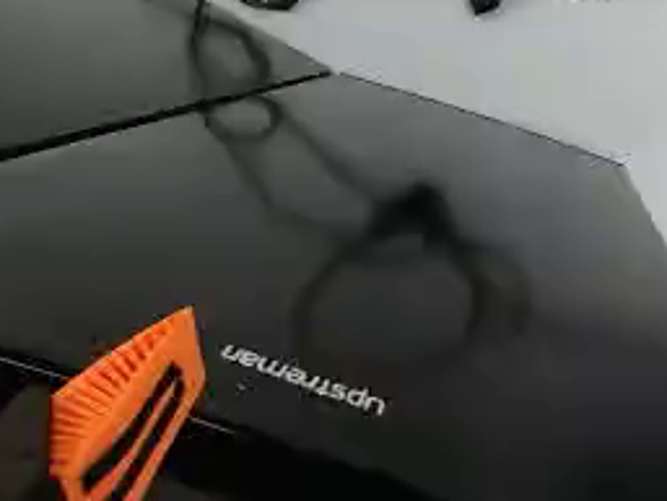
Q: Quick one: depth of the spot at (232,123)?
A: 56.9 centimetres
Q: Measure the straight-line distance from the spot at (157,268) to the spot at (494,229).
A: 26.4 centimetres
Q: Estimate the distance from the camera to the spot at (541,14).
A: 85.2 centimetres
Q: From the camera's point of view, is the spot at (157,268) more than 43 centimetres away? Return a boolean.
A: False
Q: is the camera less than 20 centimetres away from the spot at (68,439)
Return a boolean.
A: True
Q: Quick check: how far is the spot at (68,439) from the spot at (543,138)?
A: 85.0 centimetres
Q: How far into the scene is the spot at (494,229), counting from the camera?
A: 48.0 centimetres
